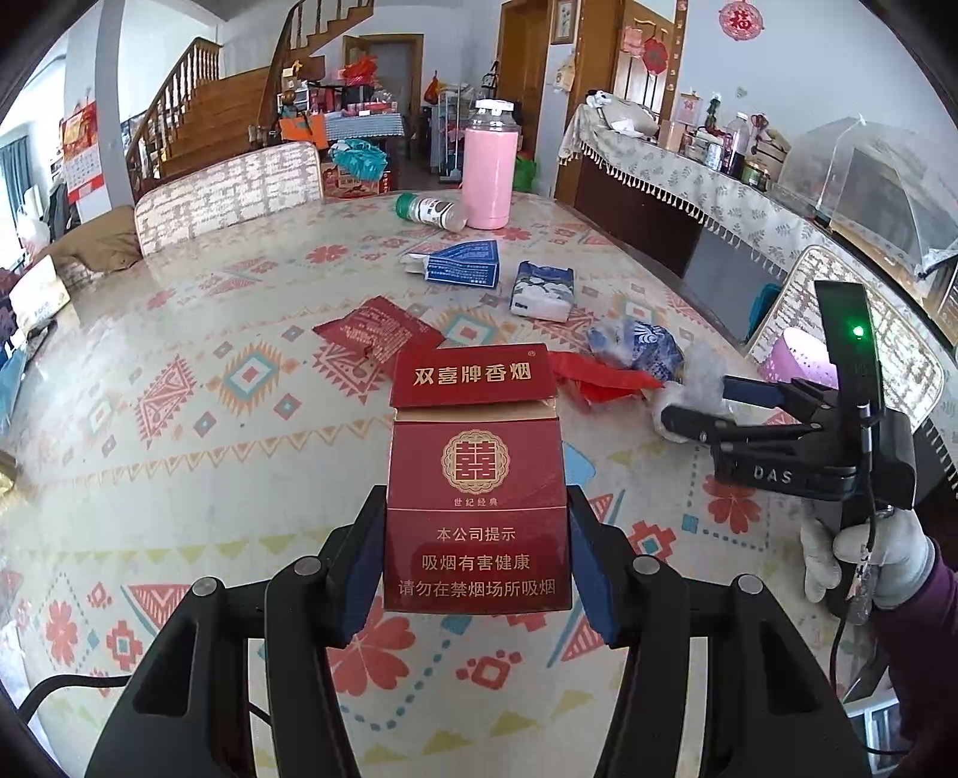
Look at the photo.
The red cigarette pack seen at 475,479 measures 5.3 centimetres across.
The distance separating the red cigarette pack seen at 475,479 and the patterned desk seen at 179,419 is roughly 25.9 centimetres.
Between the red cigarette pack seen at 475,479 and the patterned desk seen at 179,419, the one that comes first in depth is the red cigarette pack.
